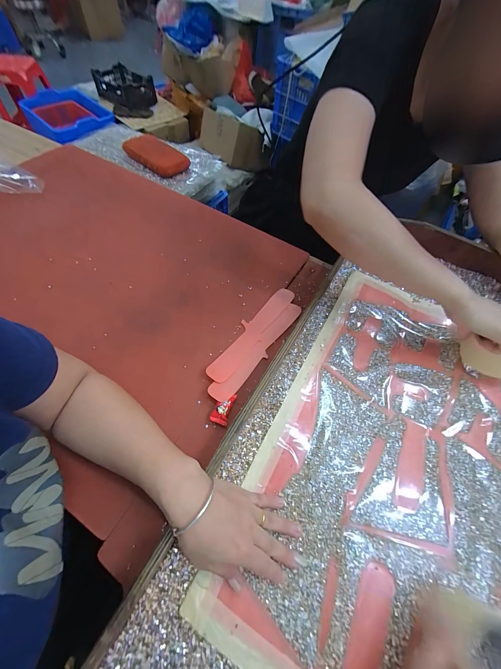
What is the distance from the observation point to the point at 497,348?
36.3cm

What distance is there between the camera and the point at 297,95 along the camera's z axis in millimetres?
1333

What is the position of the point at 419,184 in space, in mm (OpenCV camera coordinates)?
(936, -829, 1364)

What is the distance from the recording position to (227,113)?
1.58 metres

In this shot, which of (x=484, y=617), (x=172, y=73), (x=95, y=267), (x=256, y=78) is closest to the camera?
(x=484, y=617)

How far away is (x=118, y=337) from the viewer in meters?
0.43

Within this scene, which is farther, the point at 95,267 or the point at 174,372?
the point at 95,267

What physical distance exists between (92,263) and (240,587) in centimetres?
58.8

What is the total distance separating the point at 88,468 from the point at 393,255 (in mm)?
495

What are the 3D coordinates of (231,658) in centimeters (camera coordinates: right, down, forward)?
(-1.8, 32.2, 24.5)

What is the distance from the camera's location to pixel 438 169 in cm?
125.9

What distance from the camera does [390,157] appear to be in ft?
1.89

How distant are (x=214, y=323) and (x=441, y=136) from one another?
24.40 inches

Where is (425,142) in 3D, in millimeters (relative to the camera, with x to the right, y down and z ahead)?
(370, -405, 521)

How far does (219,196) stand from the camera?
46.56 inches

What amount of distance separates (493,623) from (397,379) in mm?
264

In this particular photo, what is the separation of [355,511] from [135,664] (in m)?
0.27

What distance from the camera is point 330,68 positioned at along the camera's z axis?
1.398ft

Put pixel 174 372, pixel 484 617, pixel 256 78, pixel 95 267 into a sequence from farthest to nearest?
pixel 256 78, pixel 95 267, pixel 174 372, pixel 484 617

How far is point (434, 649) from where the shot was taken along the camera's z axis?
226 millimetres

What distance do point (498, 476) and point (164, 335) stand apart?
1.783 feet

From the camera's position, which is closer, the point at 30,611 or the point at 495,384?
the point at 30,611

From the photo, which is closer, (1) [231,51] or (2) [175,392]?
(2) [175,392]
